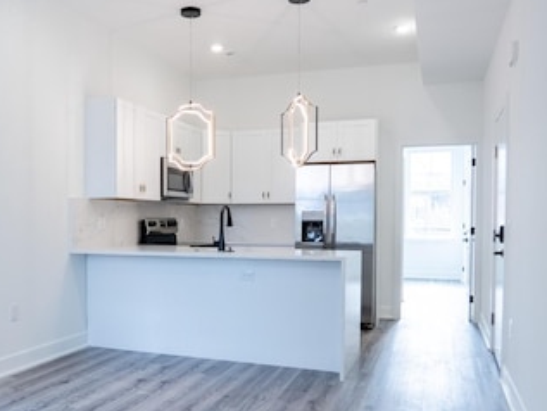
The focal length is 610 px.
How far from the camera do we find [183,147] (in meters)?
6.85

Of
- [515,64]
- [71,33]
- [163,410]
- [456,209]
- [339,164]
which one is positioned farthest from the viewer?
[456,209]

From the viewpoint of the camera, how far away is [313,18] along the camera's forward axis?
5586 millimetres

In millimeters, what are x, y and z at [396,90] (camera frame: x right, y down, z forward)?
(1387, -1317, 7364)

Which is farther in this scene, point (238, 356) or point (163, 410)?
point (238, 356)

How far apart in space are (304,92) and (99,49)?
284 centimetres

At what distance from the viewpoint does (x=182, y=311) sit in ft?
16.5

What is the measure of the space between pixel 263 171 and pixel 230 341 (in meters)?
2.98

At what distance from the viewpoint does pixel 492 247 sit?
540cm

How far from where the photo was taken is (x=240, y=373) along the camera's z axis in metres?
4.50

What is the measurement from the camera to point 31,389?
3.92 metres

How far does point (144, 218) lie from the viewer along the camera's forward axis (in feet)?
21.6

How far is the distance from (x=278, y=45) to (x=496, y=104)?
2.18 meters

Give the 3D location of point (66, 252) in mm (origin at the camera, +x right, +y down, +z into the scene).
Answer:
(-1782, 406, 5034)

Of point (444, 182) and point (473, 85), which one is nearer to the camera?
point (473, 85)

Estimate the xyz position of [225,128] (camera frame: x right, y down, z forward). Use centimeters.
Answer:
(-64, -97, 780)

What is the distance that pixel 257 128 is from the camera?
7.67m

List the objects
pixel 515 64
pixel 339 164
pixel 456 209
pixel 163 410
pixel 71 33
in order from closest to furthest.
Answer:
pixel 163 410 → pixel 515 64 → pixel 71 33 → pixel 339 164 → pixel 456 209

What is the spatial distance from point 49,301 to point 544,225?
362 centimetres

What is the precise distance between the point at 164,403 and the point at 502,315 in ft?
8.39

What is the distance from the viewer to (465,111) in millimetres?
7219

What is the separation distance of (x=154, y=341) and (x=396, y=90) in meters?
4.14
